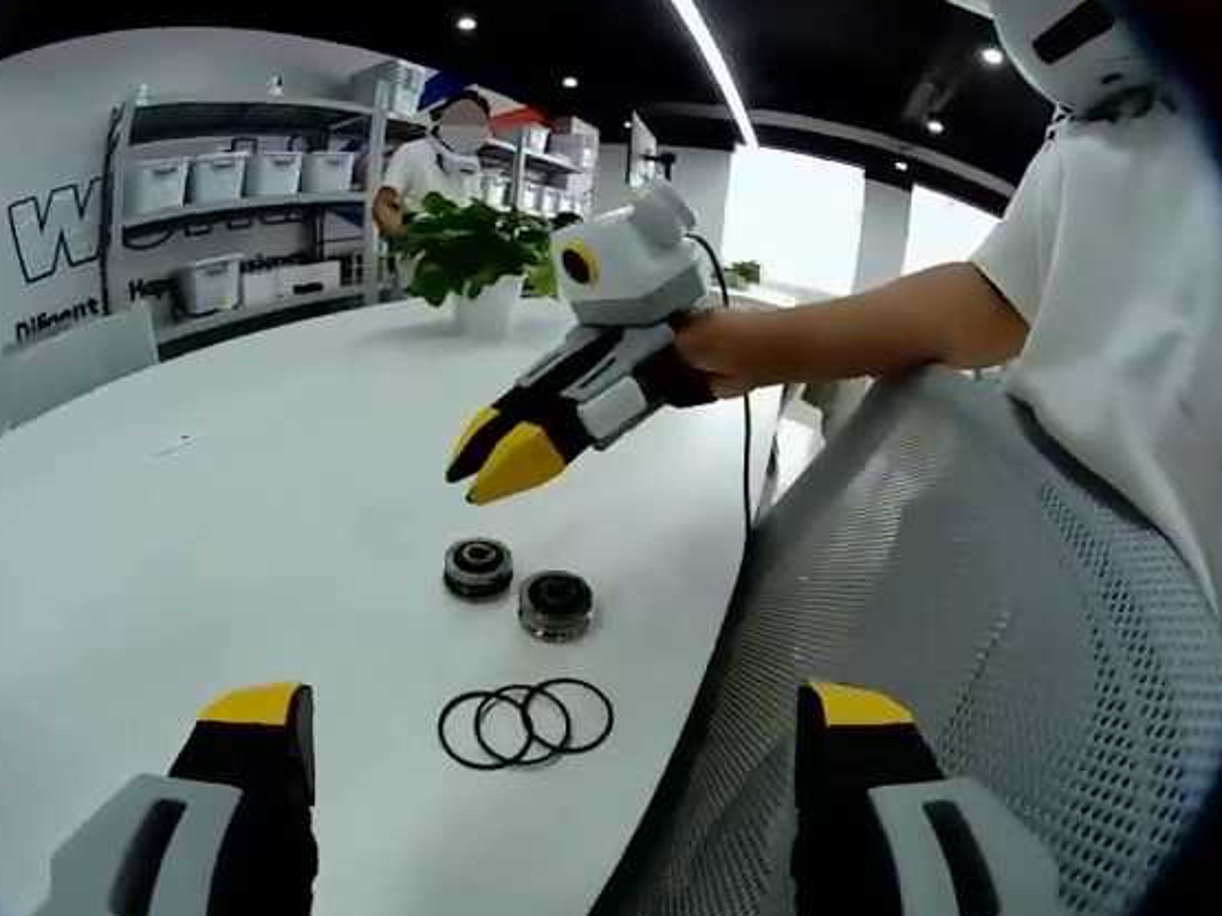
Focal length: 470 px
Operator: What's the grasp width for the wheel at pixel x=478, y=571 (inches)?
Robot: 1.6
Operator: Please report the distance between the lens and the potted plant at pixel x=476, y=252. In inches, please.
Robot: 31.8
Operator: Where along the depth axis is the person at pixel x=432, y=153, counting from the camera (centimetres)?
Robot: 135.7
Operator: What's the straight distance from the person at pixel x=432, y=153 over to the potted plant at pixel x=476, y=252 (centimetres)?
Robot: 100.7
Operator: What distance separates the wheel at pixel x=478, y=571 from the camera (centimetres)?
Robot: 26.6
